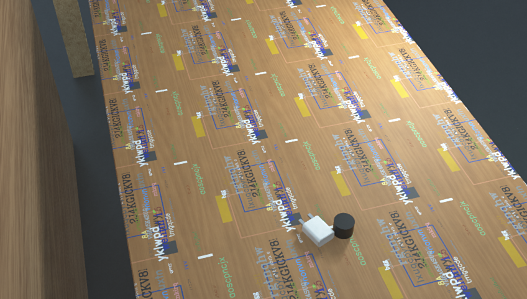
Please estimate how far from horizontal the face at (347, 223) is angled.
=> 0 degrees
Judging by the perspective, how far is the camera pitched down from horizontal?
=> 45 degrees
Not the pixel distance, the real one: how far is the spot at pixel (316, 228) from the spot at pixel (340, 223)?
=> 0.046 m
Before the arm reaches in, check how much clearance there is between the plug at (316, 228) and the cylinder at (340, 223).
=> 0.005 m
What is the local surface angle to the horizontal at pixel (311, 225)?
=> 1 degree
